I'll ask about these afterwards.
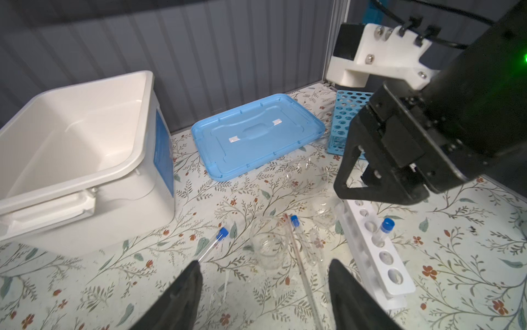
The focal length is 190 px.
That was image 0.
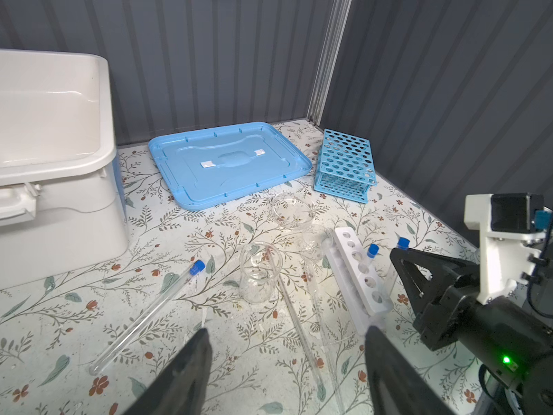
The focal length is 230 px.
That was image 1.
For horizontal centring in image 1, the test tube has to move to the right.
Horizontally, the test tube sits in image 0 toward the right.
